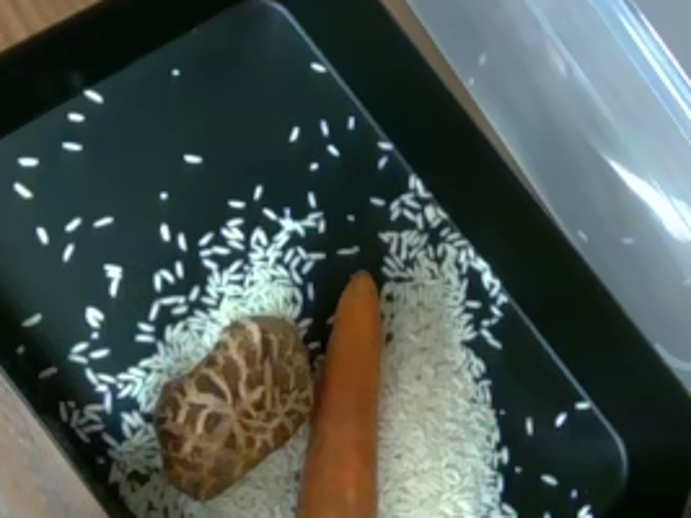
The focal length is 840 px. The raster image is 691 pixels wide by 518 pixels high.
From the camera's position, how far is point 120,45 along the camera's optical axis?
0.991ft

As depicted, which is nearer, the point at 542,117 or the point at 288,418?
the point at 288,418

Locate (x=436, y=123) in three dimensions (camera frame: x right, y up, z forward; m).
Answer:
(0.035, 0.054, 0.333)

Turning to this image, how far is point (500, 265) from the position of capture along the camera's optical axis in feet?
1.132

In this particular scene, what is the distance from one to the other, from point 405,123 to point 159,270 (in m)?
0.116

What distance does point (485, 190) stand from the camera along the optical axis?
0.334m

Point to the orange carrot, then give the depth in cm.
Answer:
[335, 472], 28.0 cm

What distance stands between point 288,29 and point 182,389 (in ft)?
0.518

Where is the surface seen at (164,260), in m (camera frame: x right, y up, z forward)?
(-0.066, 0.000, 0.300)

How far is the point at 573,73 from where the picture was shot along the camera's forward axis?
31.3 cm

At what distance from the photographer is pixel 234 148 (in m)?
0.321

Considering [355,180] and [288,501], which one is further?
[355,180]

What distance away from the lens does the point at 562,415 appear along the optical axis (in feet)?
1.125

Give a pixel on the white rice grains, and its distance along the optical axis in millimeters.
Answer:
(456, 459), 320 millimeters

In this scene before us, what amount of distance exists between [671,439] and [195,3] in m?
0.247

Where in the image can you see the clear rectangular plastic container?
(676, 97)

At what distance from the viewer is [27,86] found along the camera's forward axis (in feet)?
0.923

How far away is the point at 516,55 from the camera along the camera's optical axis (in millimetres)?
335

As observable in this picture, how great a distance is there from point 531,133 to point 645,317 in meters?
0.093

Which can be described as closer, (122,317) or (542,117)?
(122,317)
